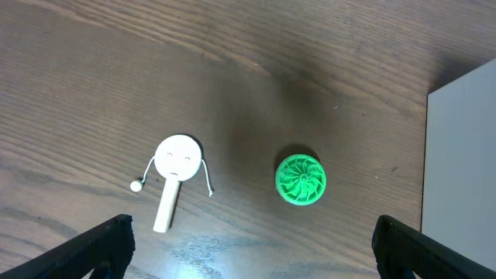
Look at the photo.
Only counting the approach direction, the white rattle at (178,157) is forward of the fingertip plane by 0.165 m.
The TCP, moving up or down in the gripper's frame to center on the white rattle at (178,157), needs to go 0.065 m down.
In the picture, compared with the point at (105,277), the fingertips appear higher.
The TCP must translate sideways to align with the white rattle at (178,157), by 0.077 m to the left.
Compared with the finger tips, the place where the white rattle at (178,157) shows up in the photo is higher.
